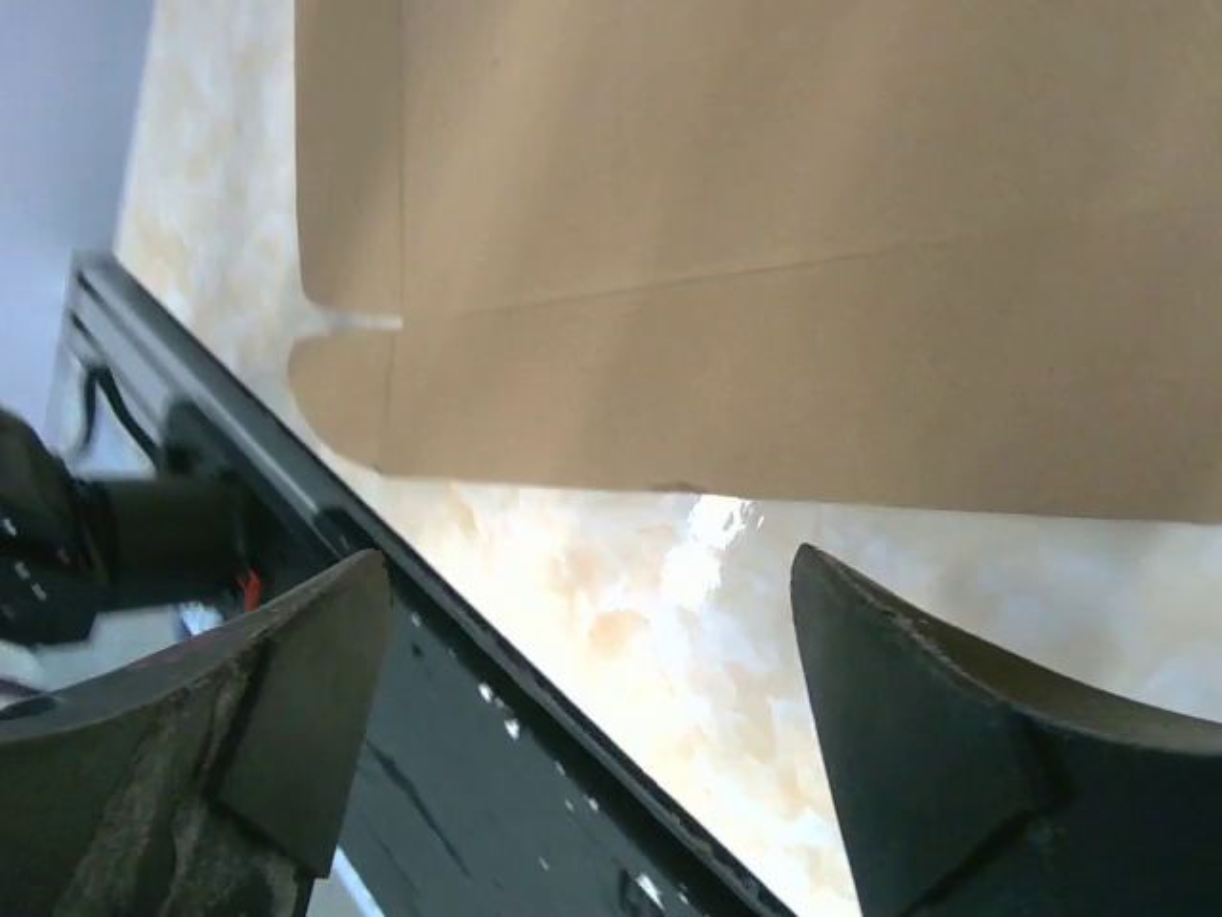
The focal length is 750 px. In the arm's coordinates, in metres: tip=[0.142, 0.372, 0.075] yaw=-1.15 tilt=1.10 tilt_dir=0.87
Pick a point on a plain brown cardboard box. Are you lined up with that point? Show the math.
Plain brown cardboard box: at (804, 249)
Spot straight below the gripper: (751, 552)
Error right in the picture: about 0.018 m
Error up in the picture: about 0.076 m
Picture right, in the arm's axes = (cos(yaw), sin(yaw)) = (cos(-1.15), sin(-1.15)) = (0.408, -0.913)
Picture up, in the arm's axes = (-sin(yaw), cos(yaw)) = (0.913, 0.408)
Move = error right * picture right + error up * picture up = 0.018 * (0.408, -0.913) + 0.076 * (0.913, 0.408) = (0.077, 0.015) m
Target = tip + move = (0.142, 0.372) + (0.077, 0.015) = (0.219, 0.387) m
Length of the move = sqrt(0.077^2 + 0.015^2) = 0.078 m
Lined up (within 0.02 m)? 0.078 >= 0.02, so no
